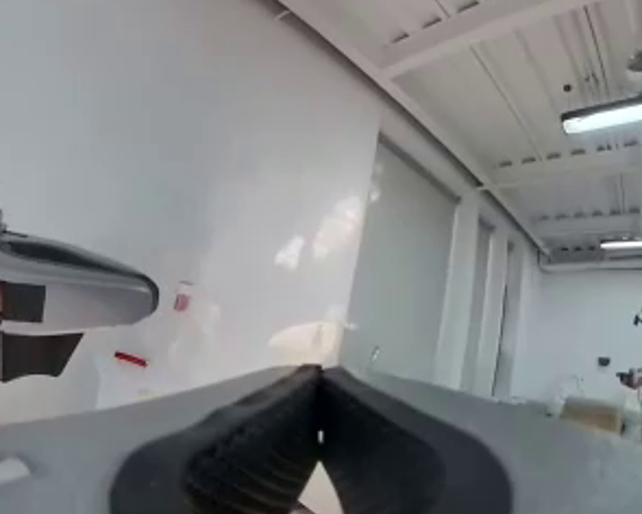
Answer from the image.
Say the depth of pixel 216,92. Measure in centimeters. roughly 142 cm
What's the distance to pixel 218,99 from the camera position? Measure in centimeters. roughly 143 cm
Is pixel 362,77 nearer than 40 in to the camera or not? no
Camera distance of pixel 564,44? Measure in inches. roughly 60 in
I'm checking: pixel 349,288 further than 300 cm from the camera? no
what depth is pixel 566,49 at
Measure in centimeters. roughly 155 cm
